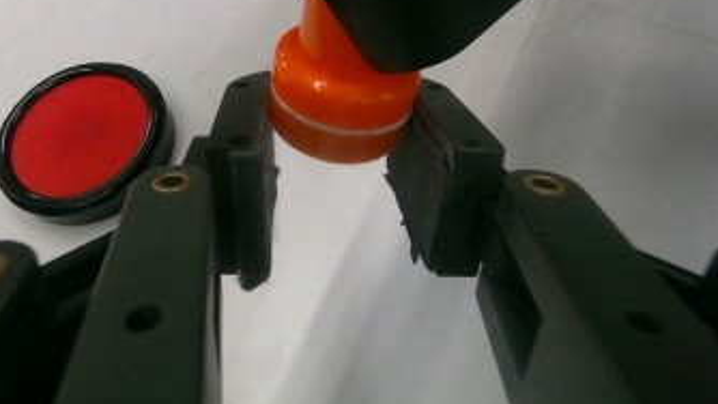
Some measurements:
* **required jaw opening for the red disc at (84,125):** 55 millimeters
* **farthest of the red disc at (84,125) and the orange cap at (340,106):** The red disc
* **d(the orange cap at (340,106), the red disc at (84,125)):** 141 millimeters
